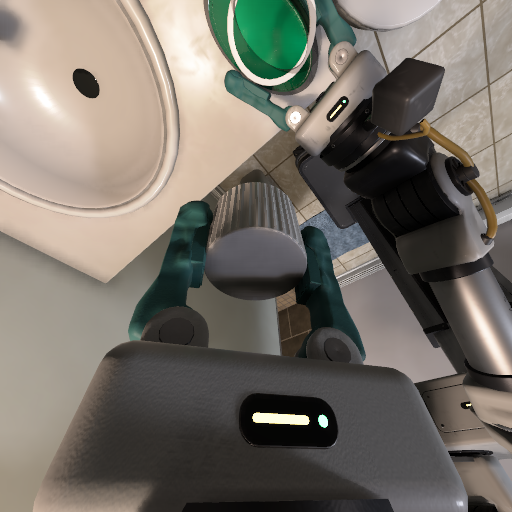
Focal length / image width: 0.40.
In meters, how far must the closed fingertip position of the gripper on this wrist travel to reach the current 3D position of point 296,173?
1.195

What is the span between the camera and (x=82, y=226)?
16.35 inches

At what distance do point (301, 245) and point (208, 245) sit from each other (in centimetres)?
3.8

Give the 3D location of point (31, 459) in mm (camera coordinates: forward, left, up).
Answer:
(324, 325, -295)

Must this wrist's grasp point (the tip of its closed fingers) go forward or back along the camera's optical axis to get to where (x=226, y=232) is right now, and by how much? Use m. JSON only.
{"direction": "back", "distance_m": 0.036}

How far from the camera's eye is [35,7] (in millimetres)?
307

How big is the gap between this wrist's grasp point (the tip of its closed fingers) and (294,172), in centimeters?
119.1

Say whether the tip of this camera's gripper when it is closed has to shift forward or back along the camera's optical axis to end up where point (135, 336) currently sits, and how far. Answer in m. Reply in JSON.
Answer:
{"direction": "back", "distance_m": 0.059}

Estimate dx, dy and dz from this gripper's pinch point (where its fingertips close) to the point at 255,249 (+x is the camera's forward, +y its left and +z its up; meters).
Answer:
(-0.032, -0.001, -0.010)

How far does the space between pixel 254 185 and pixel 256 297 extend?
5.5 cm

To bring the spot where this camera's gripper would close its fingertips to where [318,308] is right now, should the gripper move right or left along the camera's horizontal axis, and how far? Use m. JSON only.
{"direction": "right", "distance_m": 0.026}

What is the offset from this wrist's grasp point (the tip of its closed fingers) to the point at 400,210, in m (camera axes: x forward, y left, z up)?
(0.084, -0.134, 0.029)

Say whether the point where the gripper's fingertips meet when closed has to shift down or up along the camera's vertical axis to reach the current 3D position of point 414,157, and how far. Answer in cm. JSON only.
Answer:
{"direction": "up", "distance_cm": 6.4}

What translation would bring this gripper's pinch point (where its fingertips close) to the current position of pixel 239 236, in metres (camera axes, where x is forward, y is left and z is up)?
(-0.036, 0.005, -0.005)

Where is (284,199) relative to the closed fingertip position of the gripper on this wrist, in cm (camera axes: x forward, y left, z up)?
(-1.3, -1.5, 1.5)

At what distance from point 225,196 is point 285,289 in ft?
0.181

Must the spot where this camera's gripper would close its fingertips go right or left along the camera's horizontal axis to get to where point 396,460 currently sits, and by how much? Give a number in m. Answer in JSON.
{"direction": "right", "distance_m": 0.027}

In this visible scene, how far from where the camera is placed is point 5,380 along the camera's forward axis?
1.117ft

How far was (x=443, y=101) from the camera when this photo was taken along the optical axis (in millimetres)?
1001

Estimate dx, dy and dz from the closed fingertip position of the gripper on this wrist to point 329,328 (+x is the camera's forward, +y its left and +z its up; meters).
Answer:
(-0.045, -0.027, -0.038)
